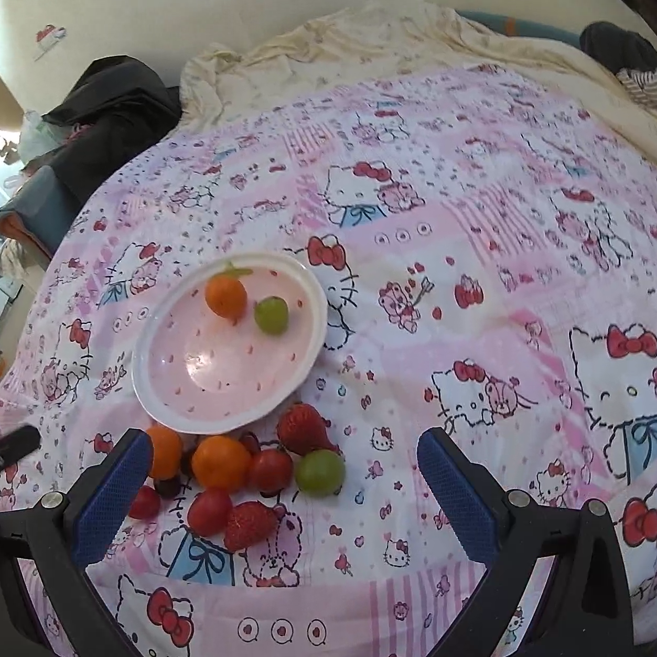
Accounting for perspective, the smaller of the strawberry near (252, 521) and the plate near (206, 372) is the strawberry.
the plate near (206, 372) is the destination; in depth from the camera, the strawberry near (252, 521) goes farther
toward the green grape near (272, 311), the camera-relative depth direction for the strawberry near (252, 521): farther
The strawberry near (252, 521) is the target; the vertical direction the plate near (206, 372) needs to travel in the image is down.
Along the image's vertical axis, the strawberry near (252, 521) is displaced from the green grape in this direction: down.
